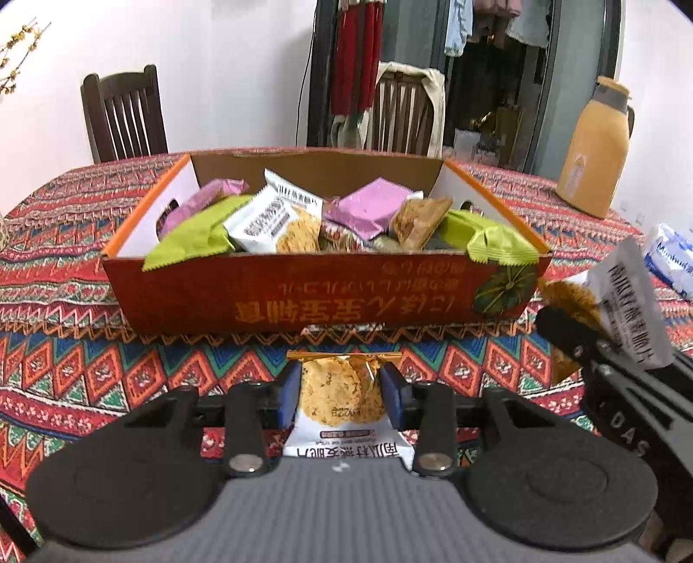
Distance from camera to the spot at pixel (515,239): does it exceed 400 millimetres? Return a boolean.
false
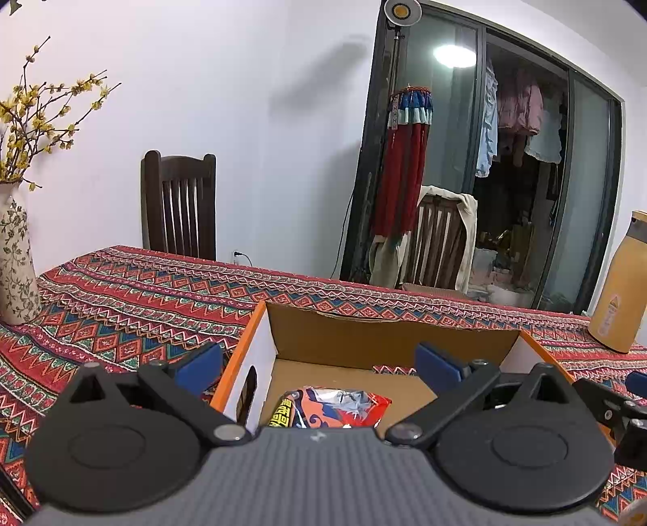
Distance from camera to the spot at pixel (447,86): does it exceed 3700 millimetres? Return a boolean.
false
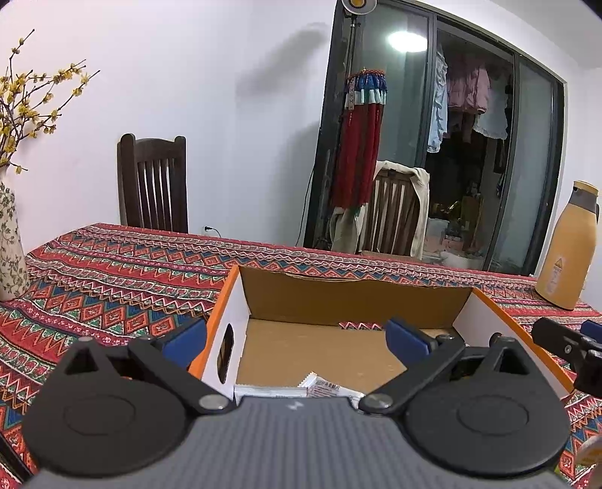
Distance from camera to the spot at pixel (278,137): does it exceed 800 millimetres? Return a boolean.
true
